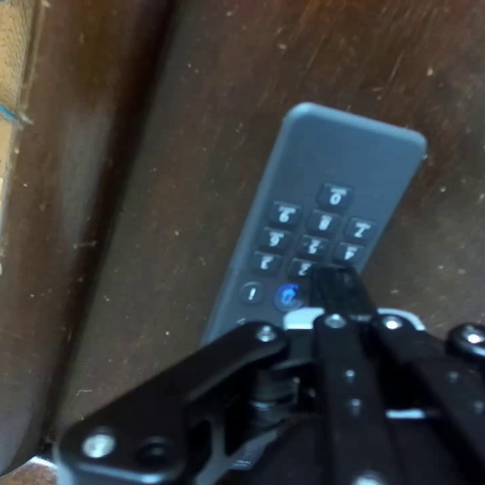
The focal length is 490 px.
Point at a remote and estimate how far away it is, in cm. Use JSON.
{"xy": [345, 159], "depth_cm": 14.8}
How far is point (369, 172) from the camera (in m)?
0.150
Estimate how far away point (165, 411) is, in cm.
9.3
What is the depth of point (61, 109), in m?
0.159
